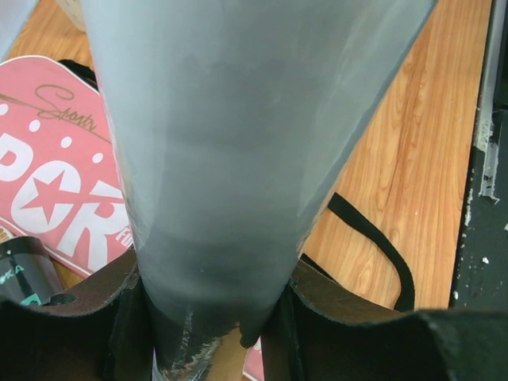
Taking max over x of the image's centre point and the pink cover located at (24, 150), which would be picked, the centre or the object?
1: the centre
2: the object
1

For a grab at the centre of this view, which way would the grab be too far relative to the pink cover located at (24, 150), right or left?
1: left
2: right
2

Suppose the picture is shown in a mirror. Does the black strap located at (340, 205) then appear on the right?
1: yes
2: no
2

